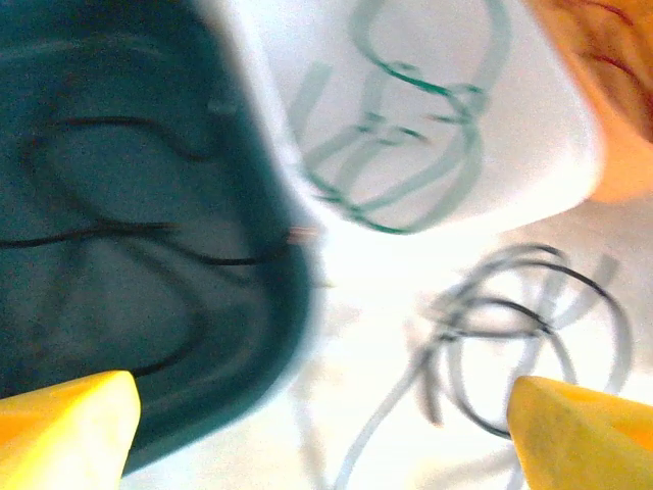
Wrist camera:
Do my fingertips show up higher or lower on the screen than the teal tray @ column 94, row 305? Lower
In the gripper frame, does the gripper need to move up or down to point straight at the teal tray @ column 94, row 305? Down
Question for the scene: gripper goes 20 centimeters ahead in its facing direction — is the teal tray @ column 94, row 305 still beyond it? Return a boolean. False
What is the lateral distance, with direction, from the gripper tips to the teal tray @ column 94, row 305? 11.0 centimeters to the left
